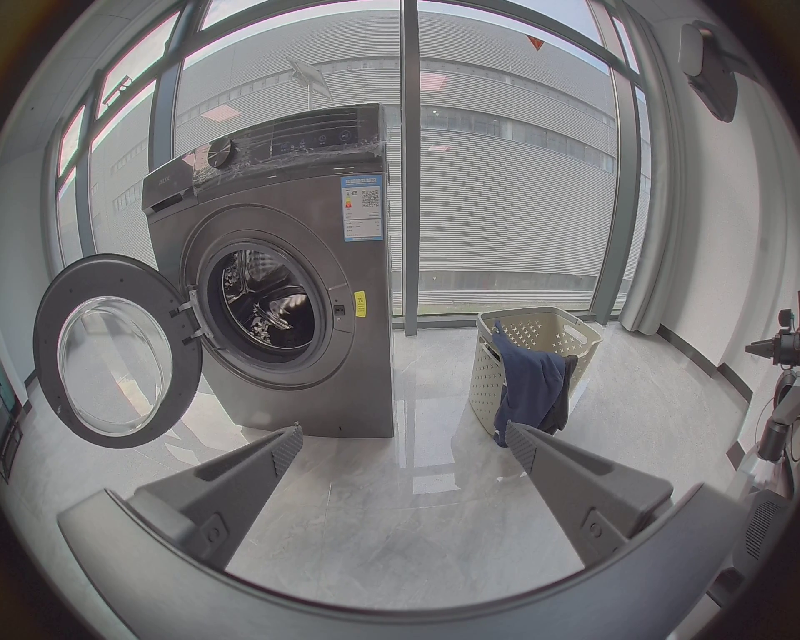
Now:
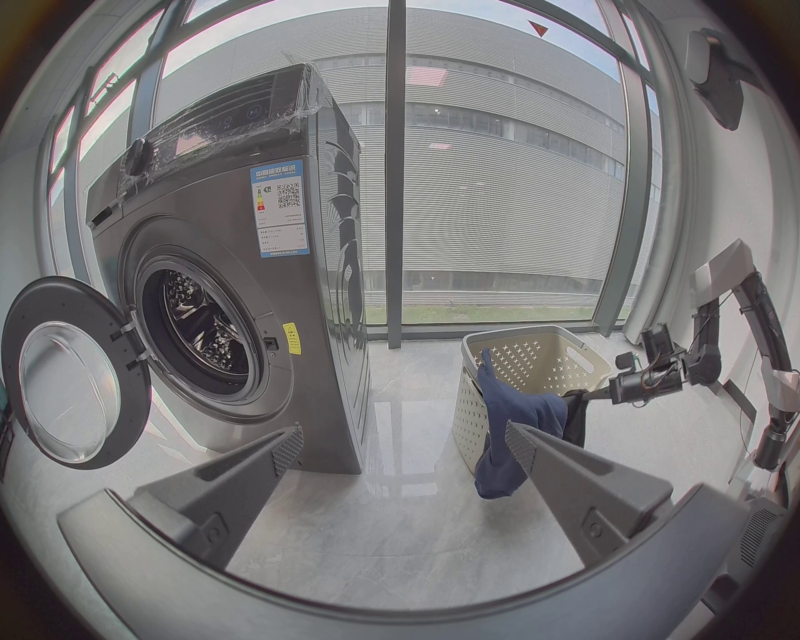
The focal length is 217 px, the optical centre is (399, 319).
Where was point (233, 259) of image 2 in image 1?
[318, 242]
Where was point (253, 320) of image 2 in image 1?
[326, 291]
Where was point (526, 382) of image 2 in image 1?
hidden
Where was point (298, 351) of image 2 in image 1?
[363, 314]
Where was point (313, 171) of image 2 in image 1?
[385, 183]
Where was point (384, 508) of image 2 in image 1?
[416, 465]
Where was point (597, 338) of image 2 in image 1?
[594, 326]
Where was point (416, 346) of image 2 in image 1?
[431, 333]
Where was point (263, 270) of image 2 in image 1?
[344, 251]
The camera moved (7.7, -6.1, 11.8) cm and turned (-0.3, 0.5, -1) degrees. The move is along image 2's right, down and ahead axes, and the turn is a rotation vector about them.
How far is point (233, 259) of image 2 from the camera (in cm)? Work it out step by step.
In image 1: (318, 242)
Lens distortion: too large to triangulate
Estimated depth ~ 24.1 cm
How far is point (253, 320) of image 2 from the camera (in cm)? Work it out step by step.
In image 1: (326, 291)
Lens distortion: too large to triangulate
Estimated depth ~ 29.1 cm
